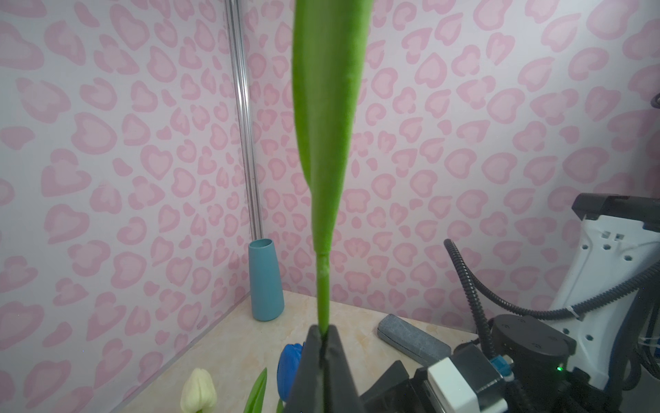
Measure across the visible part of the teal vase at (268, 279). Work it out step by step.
Real size ≈ 8.6 cm
Opposite edges: (250, 281), (280, 278)
Apparent size = √((280 - 250)² + (281 - 278)²) = 30 px
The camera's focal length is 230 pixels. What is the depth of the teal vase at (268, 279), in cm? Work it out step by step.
Depth = focal length · real size / apparent size = 230 · 8.6 / 30 = 65.9 cm
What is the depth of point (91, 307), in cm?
44.9
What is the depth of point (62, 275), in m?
0.410
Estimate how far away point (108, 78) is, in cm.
46.5
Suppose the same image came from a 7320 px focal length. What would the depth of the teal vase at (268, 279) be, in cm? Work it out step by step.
Depth = focal length · real size / apparent size = 7320 · 8.6 / 30 = 2098.4 cm
